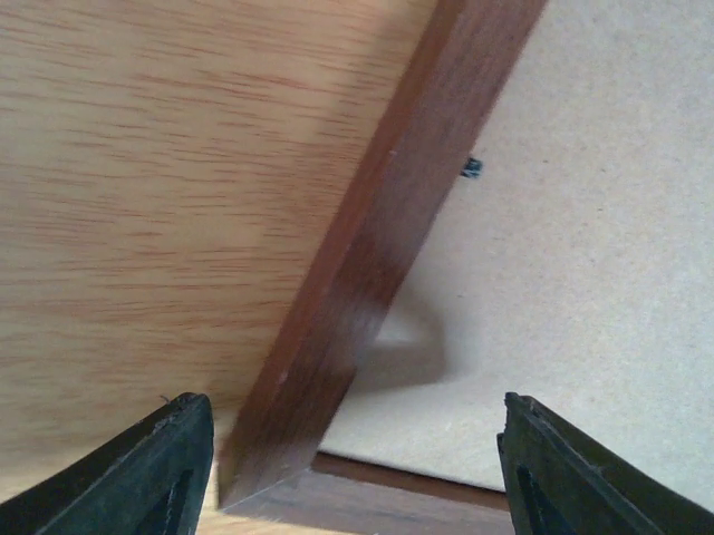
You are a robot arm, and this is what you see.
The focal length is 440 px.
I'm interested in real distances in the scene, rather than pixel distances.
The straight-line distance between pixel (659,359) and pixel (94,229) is 6.4 inches.
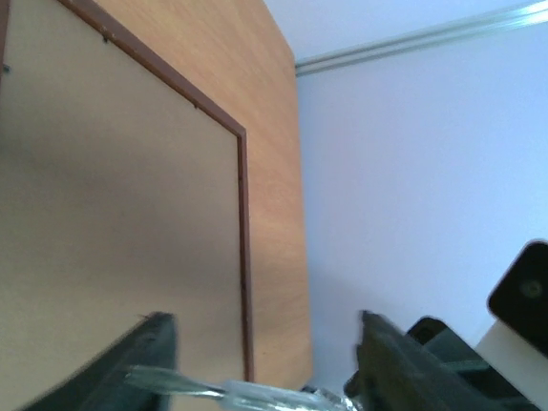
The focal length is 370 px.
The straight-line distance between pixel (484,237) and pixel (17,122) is 29.1 inches.
